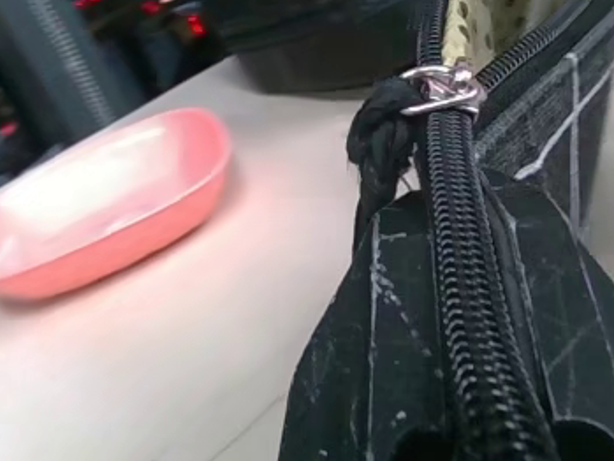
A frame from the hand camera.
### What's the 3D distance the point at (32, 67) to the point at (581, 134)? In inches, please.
Approximately 31.9 inches.

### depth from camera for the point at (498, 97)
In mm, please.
I'd say 104 millimeters.

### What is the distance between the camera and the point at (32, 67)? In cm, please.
Roughly 83.7 centimeters.

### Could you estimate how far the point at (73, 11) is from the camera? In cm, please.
Approximately 80.8 centimeters.

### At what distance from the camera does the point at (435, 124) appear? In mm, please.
It's about 86 millimeters away.

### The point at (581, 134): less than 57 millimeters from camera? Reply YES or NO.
NO

